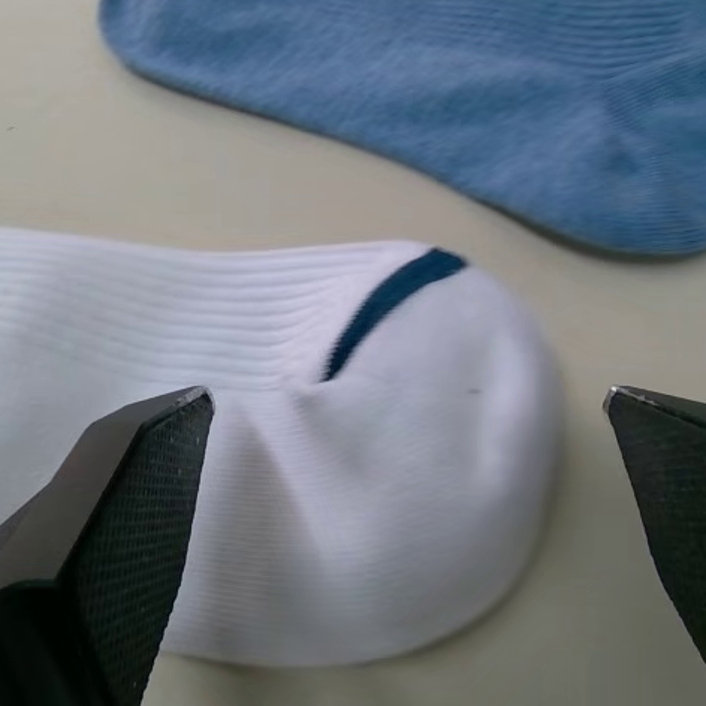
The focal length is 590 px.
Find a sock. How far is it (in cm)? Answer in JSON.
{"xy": [380, 380], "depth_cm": 10.2}
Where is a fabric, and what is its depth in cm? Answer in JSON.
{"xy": [625, 118], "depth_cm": 13.9}
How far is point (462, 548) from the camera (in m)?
0.097
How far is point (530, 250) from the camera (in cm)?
13.1
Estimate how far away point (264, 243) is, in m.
0.141
